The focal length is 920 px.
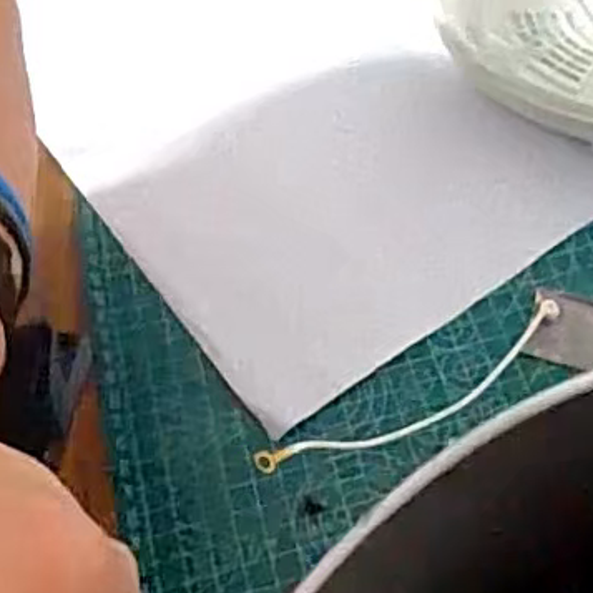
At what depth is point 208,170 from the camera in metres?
0.432

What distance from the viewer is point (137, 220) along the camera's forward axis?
428mm

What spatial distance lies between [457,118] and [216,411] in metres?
0.174

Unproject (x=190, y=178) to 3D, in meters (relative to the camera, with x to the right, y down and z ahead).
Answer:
(-0.047, -0.054, 0.431)

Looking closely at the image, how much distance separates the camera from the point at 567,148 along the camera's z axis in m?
0.409

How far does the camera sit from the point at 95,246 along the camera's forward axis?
413mm

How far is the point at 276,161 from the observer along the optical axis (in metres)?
0.433

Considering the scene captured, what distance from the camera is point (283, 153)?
0.433 meters

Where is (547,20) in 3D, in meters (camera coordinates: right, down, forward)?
(0.121, -0.133, 0.438)

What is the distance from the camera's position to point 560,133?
0.407m

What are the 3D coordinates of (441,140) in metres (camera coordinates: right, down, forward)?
(0.067, -0.072, 0.424)

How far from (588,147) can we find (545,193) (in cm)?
2.8

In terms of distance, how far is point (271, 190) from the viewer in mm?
435

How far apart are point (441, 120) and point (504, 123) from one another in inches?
1.14

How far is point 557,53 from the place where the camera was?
0.425 m
